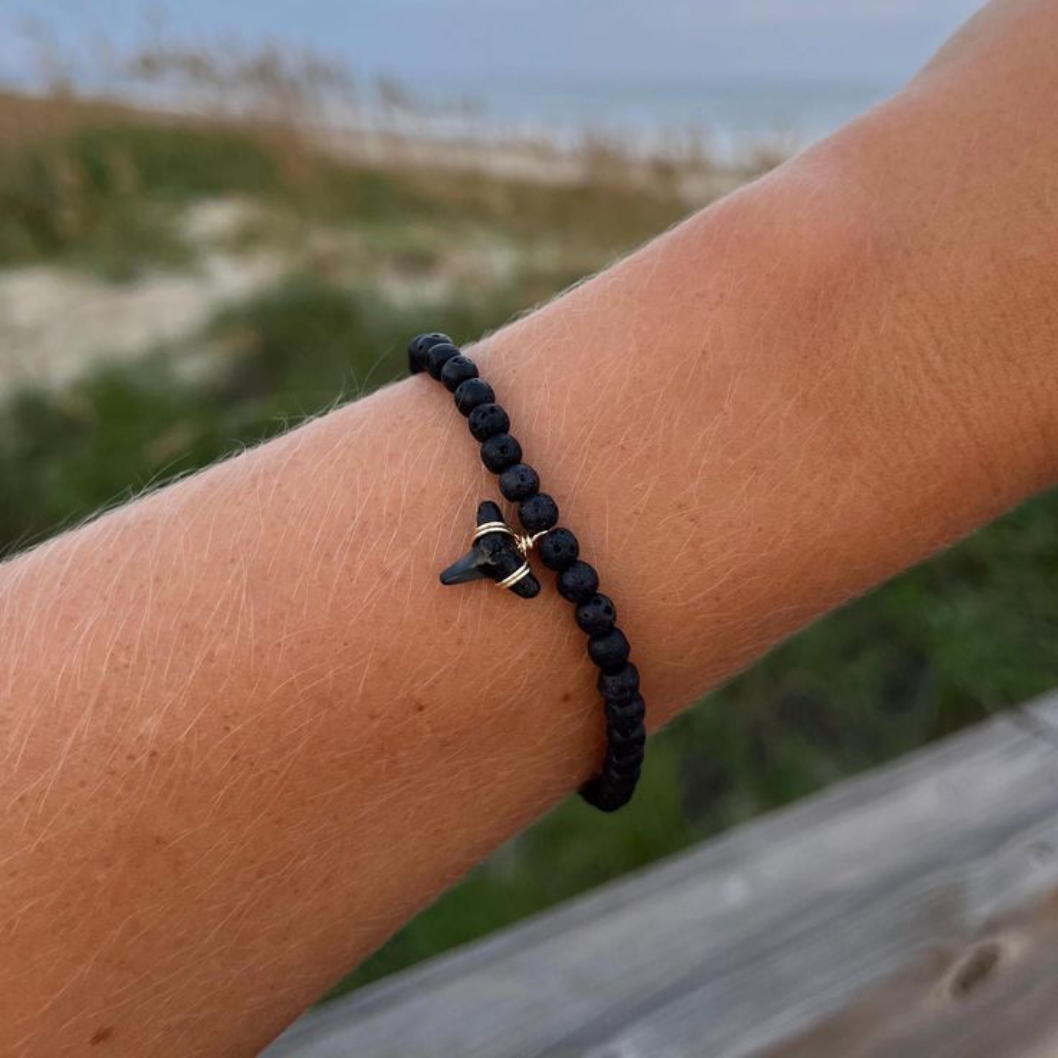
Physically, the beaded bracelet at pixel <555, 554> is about 0.072m in length.
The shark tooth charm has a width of 0.016m.
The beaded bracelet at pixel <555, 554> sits 0.242m from the camera.
